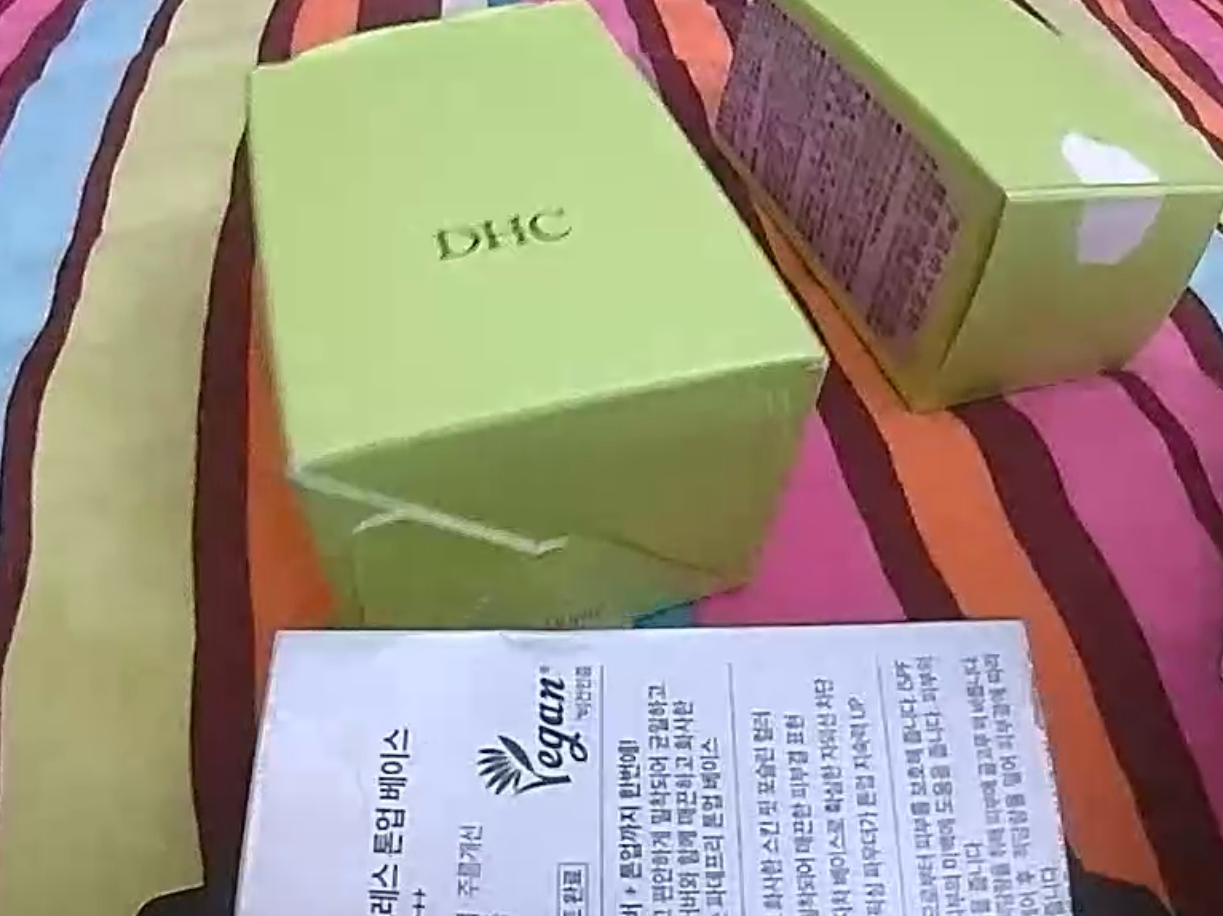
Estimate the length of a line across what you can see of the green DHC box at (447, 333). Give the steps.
Real size ≈ 5.5 cm
Edges: (263, 363), (781, 280)
Size in the image = √((781 − 263)² + (363 − 280)²) = 525 px
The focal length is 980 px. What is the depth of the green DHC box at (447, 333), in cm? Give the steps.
Depth = focal length × real size / size in the image = 980 × 5.5 / 525 = 10.3 cm
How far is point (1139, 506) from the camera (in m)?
0.152
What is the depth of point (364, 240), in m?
0.101
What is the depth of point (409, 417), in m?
0.089
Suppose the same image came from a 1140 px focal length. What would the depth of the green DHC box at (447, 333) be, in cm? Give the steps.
Depth = focal length × real size / size in the image = 1140 × 5.5 / 525 = 11.9 cm
